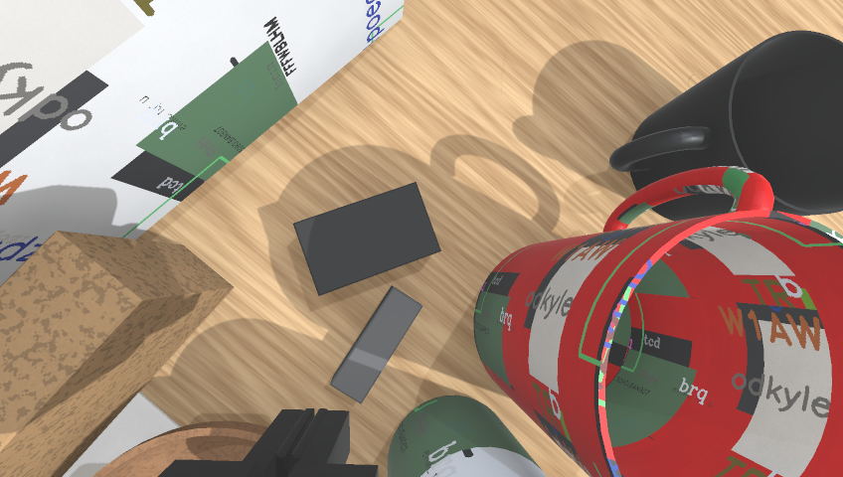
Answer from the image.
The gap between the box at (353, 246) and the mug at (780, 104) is 3.8 inches.
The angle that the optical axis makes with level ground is 82 degrees.
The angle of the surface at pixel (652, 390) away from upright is 0 degrees.
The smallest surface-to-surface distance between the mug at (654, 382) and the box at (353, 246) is 1.3 inches.
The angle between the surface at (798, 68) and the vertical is 3 degrees.
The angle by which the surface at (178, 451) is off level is 44 degrees.
